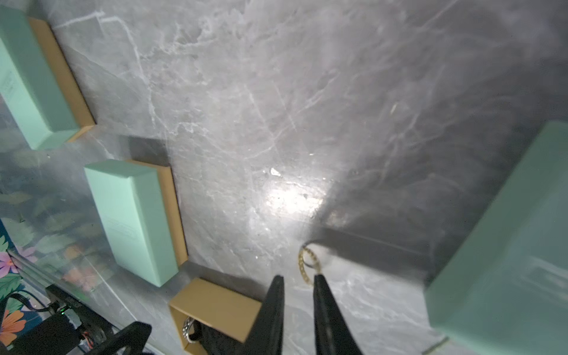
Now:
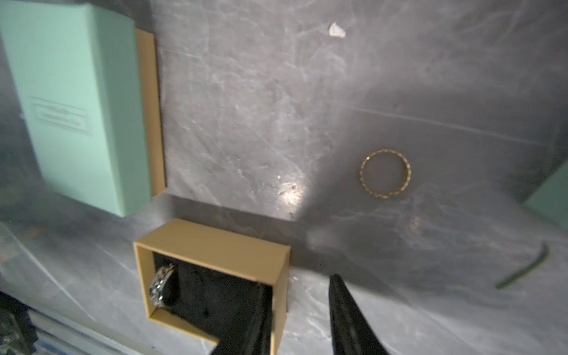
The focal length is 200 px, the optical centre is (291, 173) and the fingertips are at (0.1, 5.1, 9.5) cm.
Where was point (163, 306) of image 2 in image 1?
[190, 341]
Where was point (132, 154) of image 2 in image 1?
[162, 246]
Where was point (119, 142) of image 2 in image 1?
[153, 243]
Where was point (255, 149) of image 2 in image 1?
[239, 238]
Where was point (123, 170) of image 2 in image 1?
[158, 259]
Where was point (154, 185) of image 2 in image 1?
[179, 260]
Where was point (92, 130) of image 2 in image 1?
[138, 238]
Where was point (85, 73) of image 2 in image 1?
[132, 210]
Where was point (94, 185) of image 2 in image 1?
[142, 268]
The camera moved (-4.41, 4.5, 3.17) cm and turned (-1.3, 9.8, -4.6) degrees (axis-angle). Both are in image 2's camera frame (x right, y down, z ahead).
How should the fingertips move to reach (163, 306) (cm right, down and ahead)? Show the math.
In image 1: (190, 341)
Lens distortion: small, but non-square pixels can throw off triangulation
Depth by eye ~ 10.3 cm
Right of the camera ~ -6.7 cm
Down from the camera ~ 6.4 cm
From the fingertips = (right, down, depth) - fingertips = (-6.7, 6.4, 10.3) - (0.1, 5.1, 9.5) = (-6.8, 1.3, 0.8) cm
Between the fingers? no
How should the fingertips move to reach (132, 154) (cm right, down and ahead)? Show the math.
In image 1: (162, 246)
Lens distortion: small, but non-square pixels can throw off triangulation
Depth by eye ~ 9.2 cm
Right of the camera = (x - centre x) * depth / focal length = (132 - 291) * 9.2 / 200 = -7.3 cm
Down from the camera = (y - centre y) * depth / focal length = (154 - 173) * 9.2 / 200 = -0.9 cm
From the fingertips = (right, down, depth) - fingertips = (-7.3, -0.9, 9.2) - (0.1, 5.1, 9.5) = (-7.4, -6.0, -0.3) cm
Between the fingers? no
